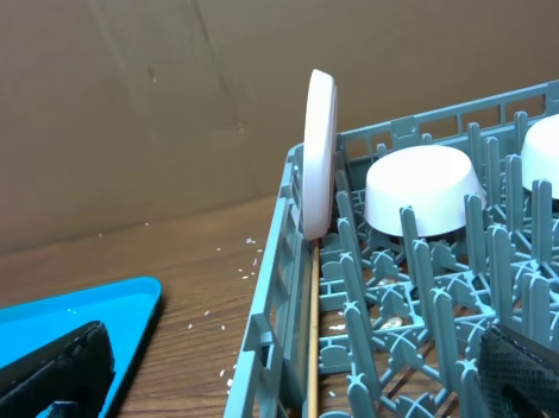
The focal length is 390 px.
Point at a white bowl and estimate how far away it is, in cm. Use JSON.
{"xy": [422, 178], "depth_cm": 34.6}
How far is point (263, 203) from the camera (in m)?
0.63
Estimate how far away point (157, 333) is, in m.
0.41
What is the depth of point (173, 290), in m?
0.47
